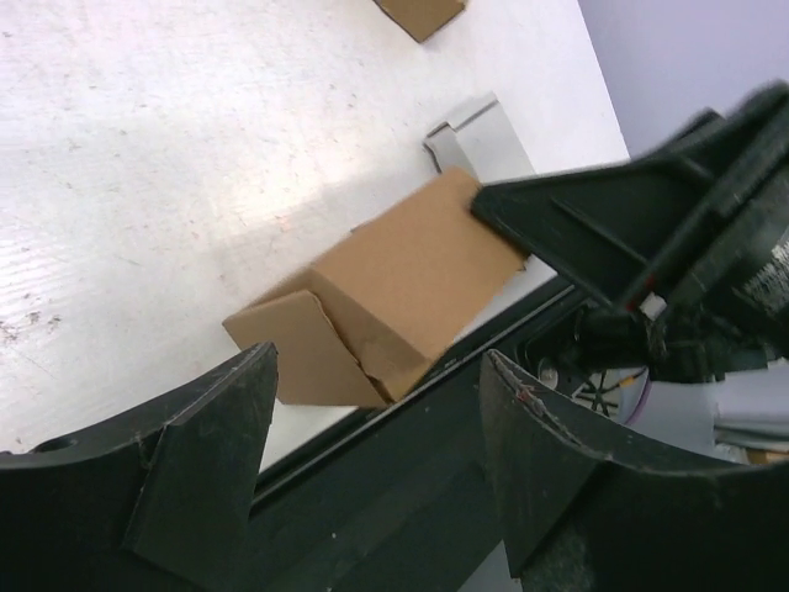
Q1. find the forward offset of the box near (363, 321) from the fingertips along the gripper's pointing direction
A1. 2.8 centimetres

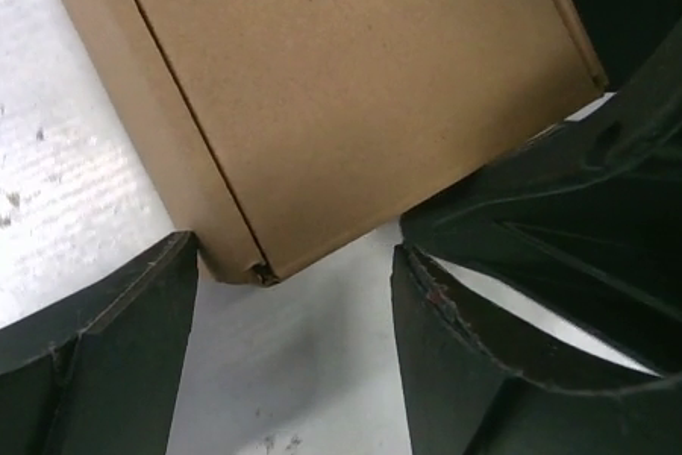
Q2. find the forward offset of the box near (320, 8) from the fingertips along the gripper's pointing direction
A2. 3.3 centimetres

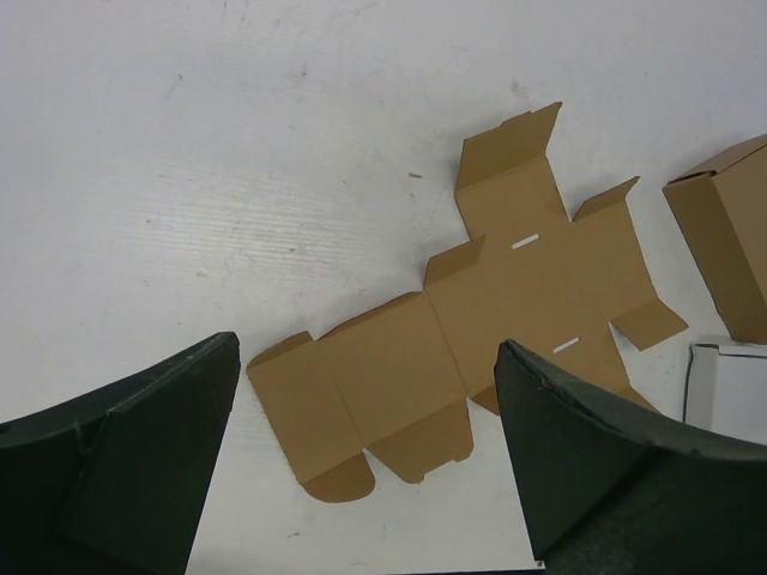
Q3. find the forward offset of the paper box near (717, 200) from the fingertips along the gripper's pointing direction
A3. 25.5 centimetres

